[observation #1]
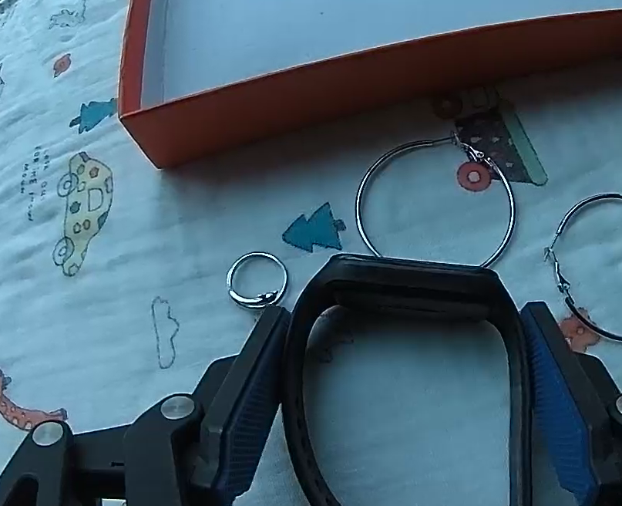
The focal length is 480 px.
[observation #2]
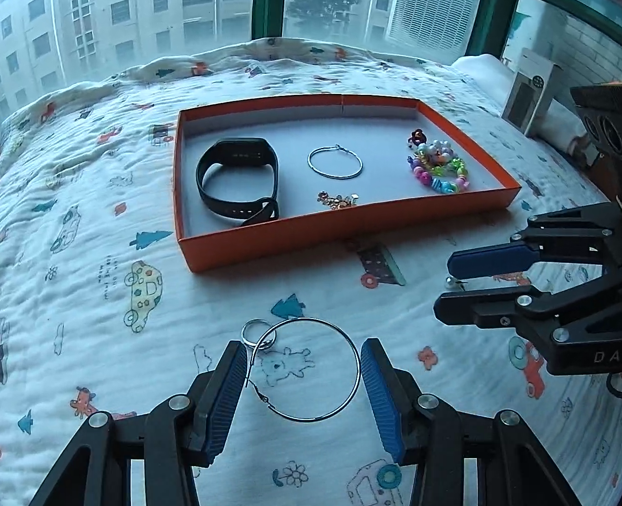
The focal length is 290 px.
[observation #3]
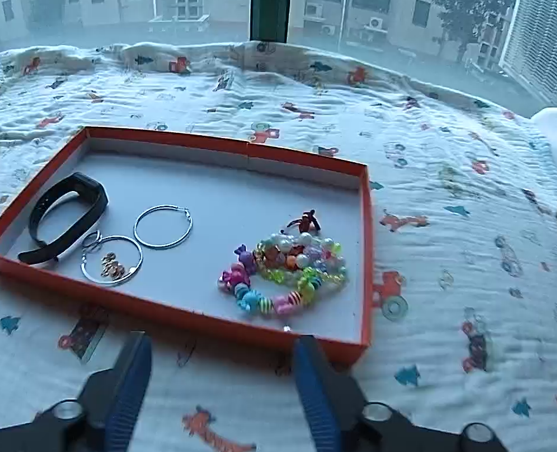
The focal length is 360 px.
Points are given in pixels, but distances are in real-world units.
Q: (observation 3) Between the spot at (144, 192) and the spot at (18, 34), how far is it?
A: That's roughly 21.1 inches.
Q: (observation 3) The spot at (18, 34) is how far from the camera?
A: Looks like 19.4 inches.
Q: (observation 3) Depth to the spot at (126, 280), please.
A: The spot at (126, 280) sits about 9.7 inches away.
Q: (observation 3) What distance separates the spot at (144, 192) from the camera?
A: Around 12.5 inches.
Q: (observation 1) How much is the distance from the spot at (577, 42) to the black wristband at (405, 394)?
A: The distance is about 5.2 inches.
